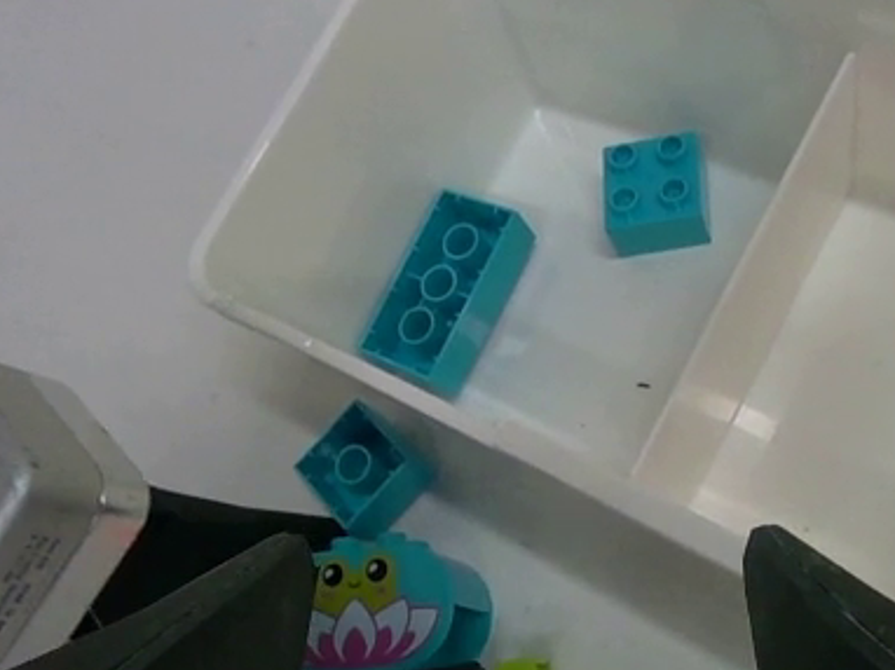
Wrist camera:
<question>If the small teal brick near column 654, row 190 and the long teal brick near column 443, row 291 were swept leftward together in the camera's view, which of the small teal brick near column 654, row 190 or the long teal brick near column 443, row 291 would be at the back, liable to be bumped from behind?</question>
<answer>the small teal brick</answer>
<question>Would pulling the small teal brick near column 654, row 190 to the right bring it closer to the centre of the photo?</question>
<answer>no</answer>
